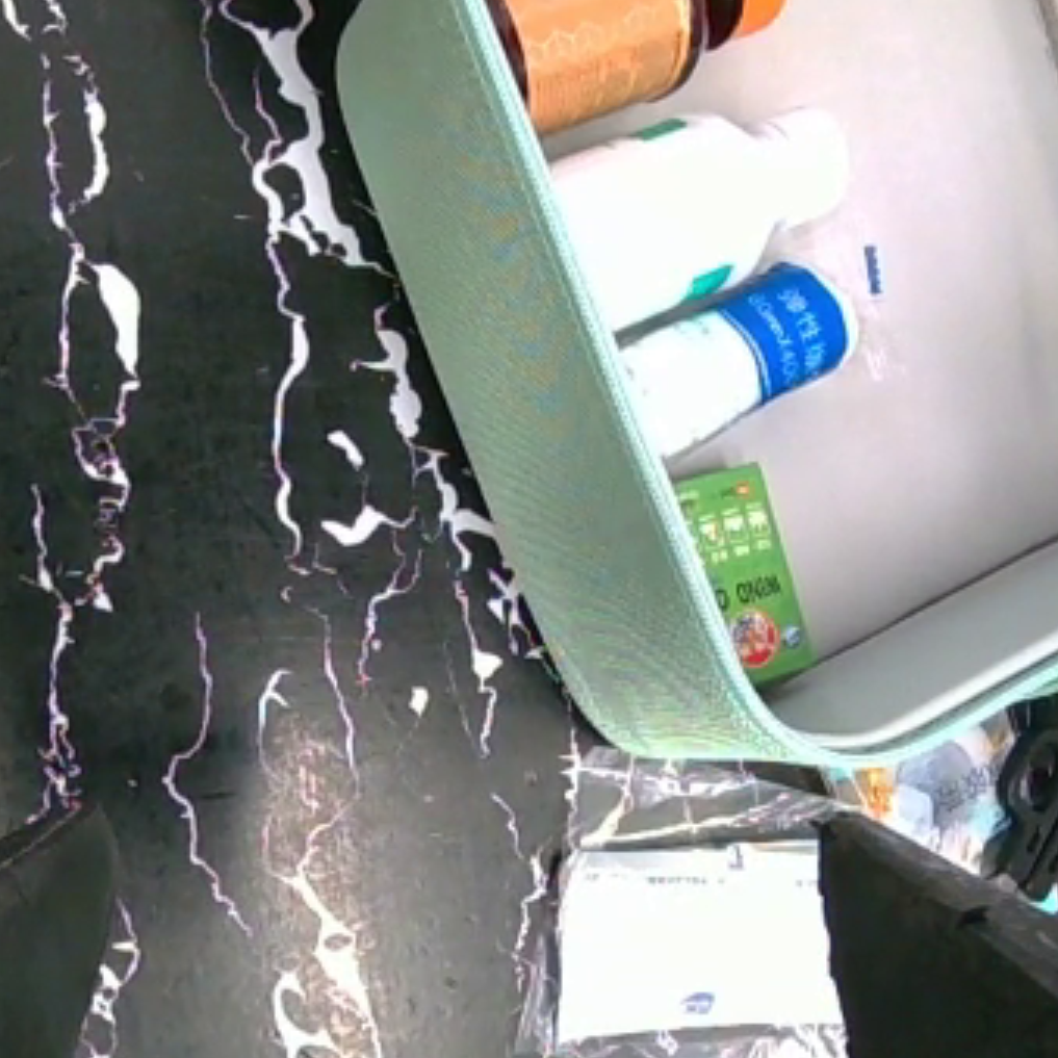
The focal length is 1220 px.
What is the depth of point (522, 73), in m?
0.281
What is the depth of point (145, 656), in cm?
29.8
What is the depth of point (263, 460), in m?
0.308
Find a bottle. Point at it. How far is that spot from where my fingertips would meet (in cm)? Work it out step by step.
Where the fingertips would meet: at (457, 837), depth ≈ 14.9 cm
Bottle: at (672, 207), depth ≈ 29.2 cm
Forward = object depth - fingertip depth = 29.2 - 14.9 = 14.3 cm
Right of the fingertips ≈ 5.0 cm
Down from the fingertips ≈ -13.3 cm
Straight-line distance = √(forward² + right² + down²) = √(14.3² + 5.0² + (-13.3)²) = 20.2 cm
